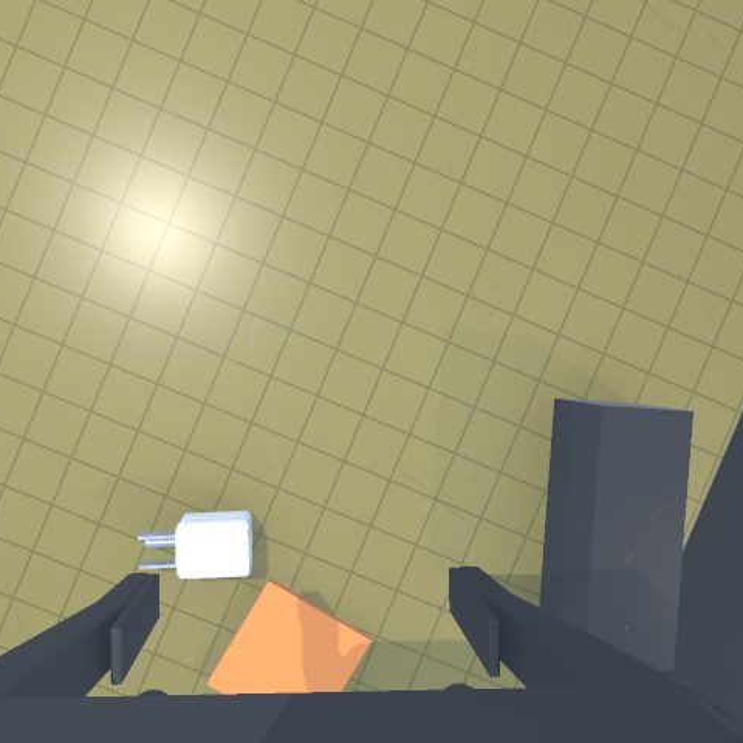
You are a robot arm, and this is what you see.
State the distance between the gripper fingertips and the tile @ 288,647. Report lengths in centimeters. 16.1 cm
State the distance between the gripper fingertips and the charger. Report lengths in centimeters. 12.5 cm
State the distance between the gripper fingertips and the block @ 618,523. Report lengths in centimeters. 16.5 cm
